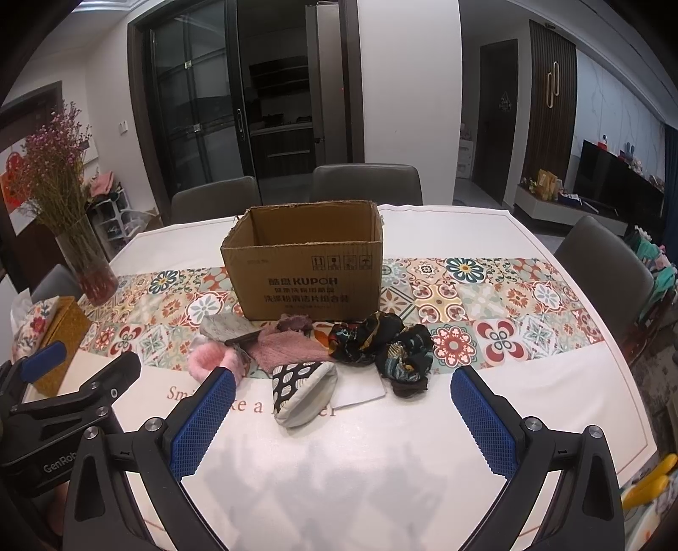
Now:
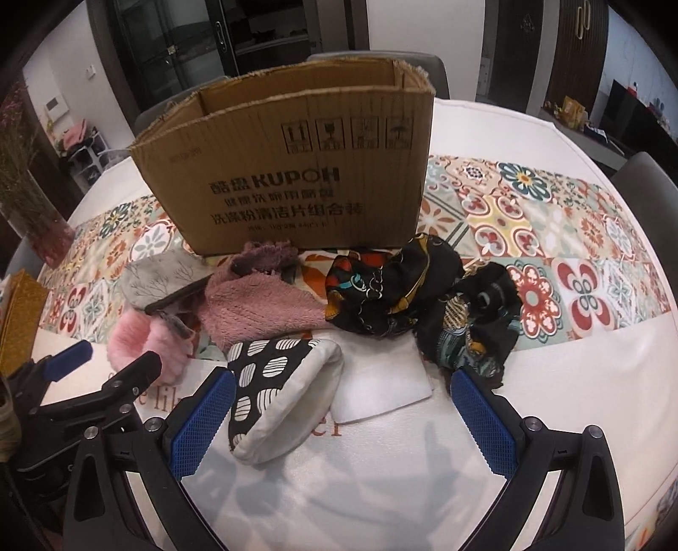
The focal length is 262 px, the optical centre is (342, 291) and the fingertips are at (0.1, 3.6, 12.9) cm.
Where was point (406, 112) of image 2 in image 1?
[369, 252]
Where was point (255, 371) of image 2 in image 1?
[293, 374]
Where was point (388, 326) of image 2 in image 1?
[360, 356]
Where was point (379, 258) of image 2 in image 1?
[357, 325]
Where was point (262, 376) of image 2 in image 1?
[297, 375]
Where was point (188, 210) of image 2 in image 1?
[250, 291]
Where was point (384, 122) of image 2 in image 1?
[358, 257]
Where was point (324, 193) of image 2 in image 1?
[329, 290]
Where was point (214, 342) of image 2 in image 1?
[261, 368]
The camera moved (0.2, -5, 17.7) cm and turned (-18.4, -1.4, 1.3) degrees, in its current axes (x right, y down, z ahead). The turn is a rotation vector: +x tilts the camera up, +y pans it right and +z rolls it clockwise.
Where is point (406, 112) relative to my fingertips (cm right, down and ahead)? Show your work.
Same point in image 1: (369, 252)
Lens distortion: too large to triangulate
Depth by eye ~ 12.2 cm
Right of the camera ~ 3.7 cm
Down from the camera ~ -10.4 cm
Offset = (right, down, depth) - fingertips = (3.7, -10.4, 12.2) - (0.1, 3.6, 12.9) = (3.6, -14.0, -0.7) cm
Is that point where the fingertips would close? no
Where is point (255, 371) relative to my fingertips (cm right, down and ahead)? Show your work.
Same point in image 1: (293, 374)
Lens distortion: small
With the camera's turn undone = (293, 374) rotated by (18.4, 1.4, -1.3) degrees = (303, 288)
Parallax in y = 288 - 371 = -83 px
Pixels from centre = 288 - 291 = -3 px
Depth = (focal length * move down - pixels from centre * move ahead) / parallax = (262 * (-5) - (-3) * 17.7) / (-83) = (-1310 - (-53.1)) / (-83) = -1256.9 / (-83) = 15.1 cm
Right of the camera ~ -5.5 cm
Down from the camera ~ 4.9 cm
Offset = (right, down, depth) - fingertips = (-5.5, 4.9, 15.1) - (0.1, 3.6, 12.9) = (-5.6, 1.3, 2.2) cm
Is that point where the fingertips would close? no
